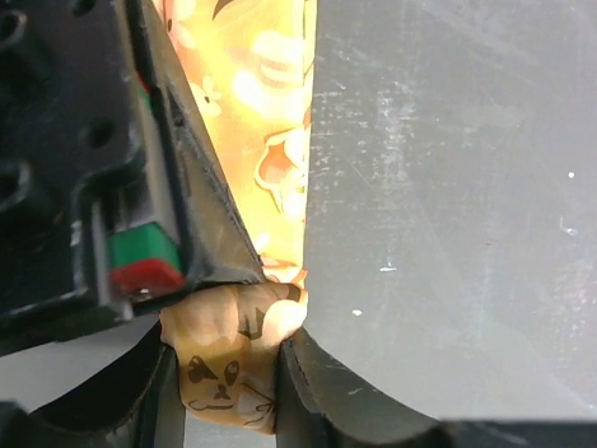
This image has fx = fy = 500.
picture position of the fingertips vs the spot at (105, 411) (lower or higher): higher
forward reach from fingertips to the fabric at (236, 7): 4 centimetres
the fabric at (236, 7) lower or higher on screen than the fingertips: higher
